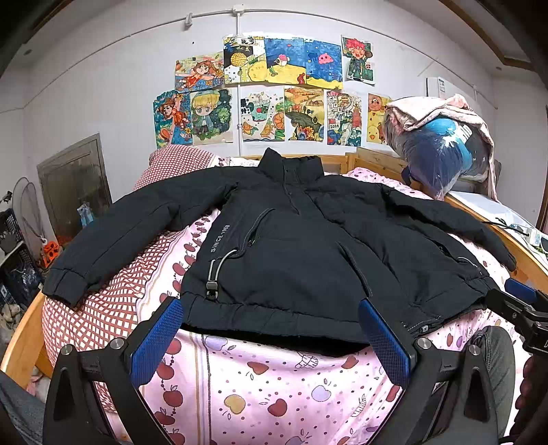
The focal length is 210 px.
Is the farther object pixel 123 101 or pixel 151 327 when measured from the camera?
pixel 123 101

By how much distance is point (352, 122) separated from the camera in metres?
1.147

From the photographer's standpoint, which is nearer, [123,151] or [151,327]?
[151,327]

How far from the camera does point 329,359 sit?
0.524 ft

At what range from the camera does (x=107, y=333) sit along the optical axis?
0.155m

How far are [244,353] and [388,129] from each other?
3.396ft

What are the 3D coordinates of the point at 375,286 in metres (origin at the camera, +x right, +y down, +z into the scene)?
(0.123, 0.061, 0.222)

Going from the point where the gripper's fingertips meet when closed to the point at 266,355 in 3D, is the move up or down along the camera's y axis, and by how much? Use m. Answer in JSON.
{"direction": "down", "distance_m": 0.064}

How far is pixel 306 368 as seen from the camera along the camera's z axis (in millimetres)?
155

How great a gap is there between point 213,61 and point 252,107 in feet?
1.275

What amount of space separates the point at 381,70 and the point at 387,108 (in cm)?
59.5

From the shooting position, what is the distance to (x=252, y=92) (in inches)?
39.96

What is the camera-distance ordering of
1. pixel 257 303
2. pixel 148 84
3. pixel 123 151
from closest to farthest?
pixel 257 303, pixel 148 84, pixel 123 151

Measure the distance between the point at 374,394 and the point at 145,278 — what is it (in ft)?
0.970

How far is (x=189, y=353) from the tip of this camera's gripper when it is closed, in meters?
0.101

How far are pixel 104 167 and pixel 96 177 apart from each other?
10.3cm

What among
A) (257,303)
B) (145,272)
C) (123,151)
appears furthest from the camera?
(123,151)

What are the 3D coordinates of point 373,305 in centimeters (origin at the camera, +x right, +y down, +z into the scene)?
(5.0, 3.5, 9.1)

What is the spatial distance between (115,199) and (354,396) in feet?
5.322

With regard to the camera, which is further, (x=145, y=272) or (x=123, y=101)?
(x=123, y=101)

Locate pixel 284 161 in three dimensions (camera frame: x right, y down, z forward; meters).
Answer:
(0.043, -0.246, 0.677)

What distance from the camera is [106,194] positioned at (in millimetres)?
1142

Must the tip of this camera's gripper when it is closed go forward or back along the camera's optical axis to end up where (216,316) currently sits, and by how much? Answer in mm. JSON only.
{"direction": "forward", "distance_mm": 46}

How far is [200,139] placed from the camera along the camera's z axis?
1.111m

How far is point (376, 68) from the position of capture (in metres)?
0.941

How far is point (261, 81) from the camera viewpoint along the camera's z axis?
3.226 feet

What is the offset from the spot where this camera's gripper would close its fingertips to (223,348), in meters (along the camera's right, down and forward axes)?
(-0.039, 0.060, 0.024)
